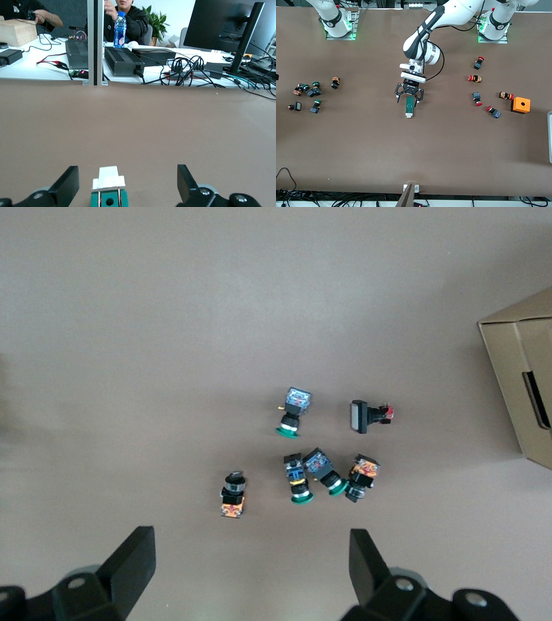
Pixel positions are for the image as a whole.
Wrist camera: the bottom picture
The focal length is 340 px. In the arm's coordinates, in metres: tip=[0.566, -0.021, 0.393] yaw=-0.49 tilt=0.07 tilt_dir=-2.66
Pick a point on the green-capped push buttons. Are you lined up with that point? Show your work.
Green-capped push buttons: pixel (299, 467)
Going straight down, the gripper lands at: (278, 409)
Offset right in the image ≈ 0.032 m
Offset up in the image ≈ -0.087 m
Image right, in the arm's axes = (cos(yaw), sin(yaw)) = (cos(-0.49), sin(-0.49)) = (0.882, -0.471)
Image up, in the arm's axes = (-sin(yaw), cos(yaw)) = (0.471, 0.882)
Move = offset right * image right + offset up * image up = 0.032 * (0.882, -0.471) + (-0.087) * (0.471, 0.882) = (-0.013, -0.092) m
Goal = tip + move = (0.566, -0.021) + (-0.013, -0.092) = (0.553, -0.113) m
Length of the move = sqrt((-0.013)^2 + (-0.092)^2) = 0.093 m
Lined up (within 0.02 m)? 0.093 >= 0.02, so no
